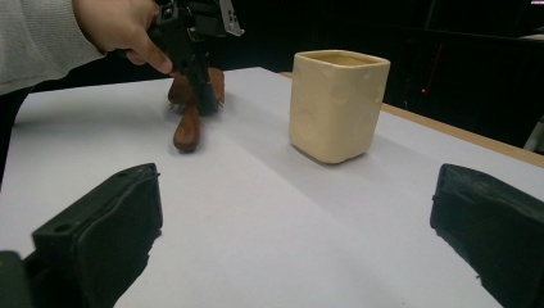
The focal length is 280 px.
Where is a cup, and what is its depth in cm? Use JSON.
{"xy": [336, 107], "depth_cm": 27.4}
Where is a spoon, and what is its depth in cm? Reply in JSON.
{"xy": [190, 128], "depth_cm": 33.4}
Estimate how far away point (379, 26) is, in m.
1.19
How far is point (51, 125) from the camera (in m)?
0.38
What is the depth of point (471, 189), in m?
0.08
